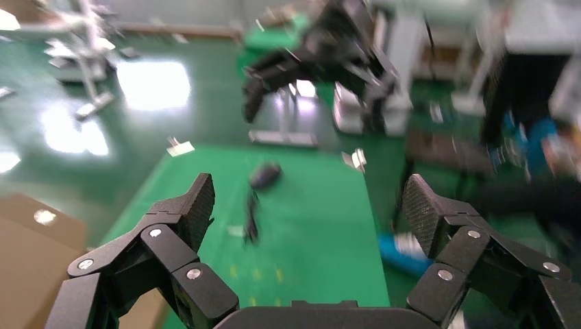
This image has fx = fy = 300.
what's the real distance point (275, 108) to point (433, 237)
Roughly is fine. Spell it out.
sixty-four centimetres
Say whether point (433, 237) is located less than 20 centimetres from the camera that shot this. (yes/no)
yes
Check: point (275, 108) nearer than 120 centimetres to camera? (yes/no)
yes
